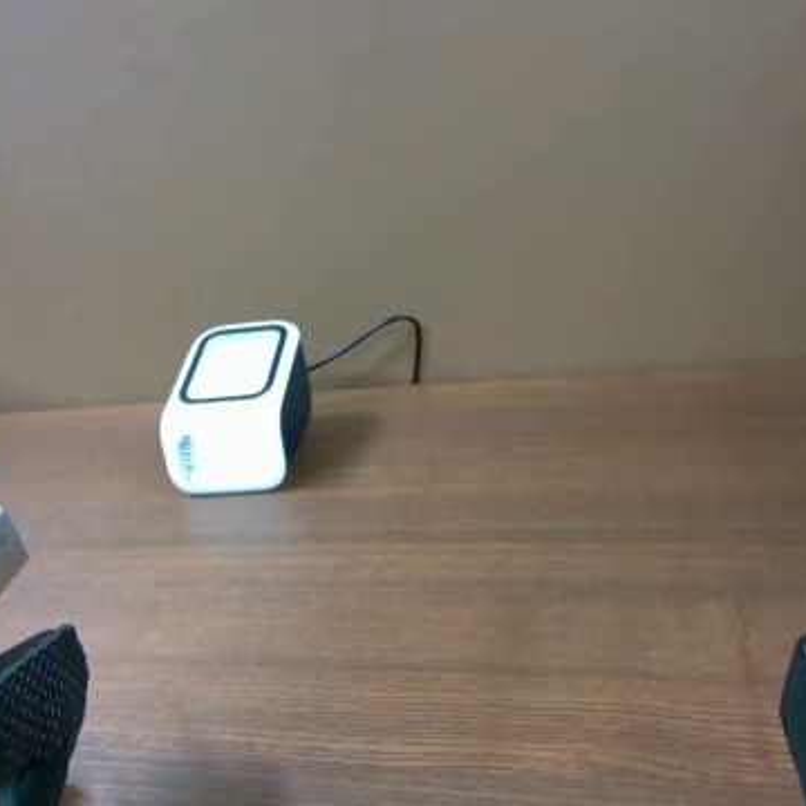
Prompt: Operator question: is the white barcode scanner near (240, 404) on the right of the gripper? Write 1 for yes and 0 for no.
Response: 0

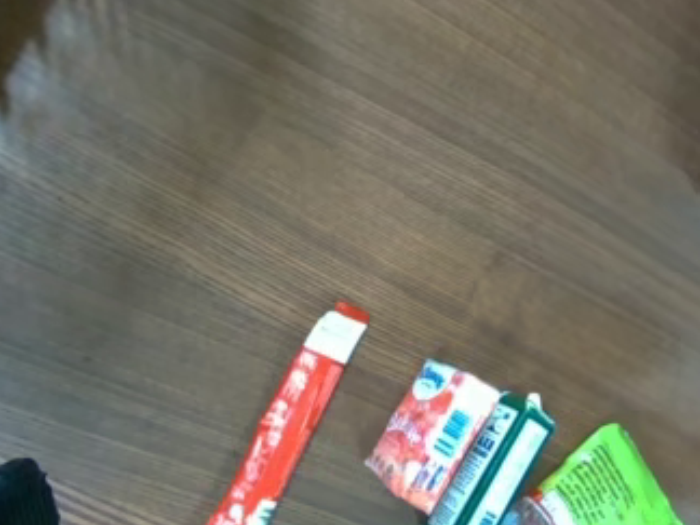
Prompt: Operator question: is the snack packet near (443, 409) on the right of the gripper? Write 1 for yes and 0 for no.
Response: 1

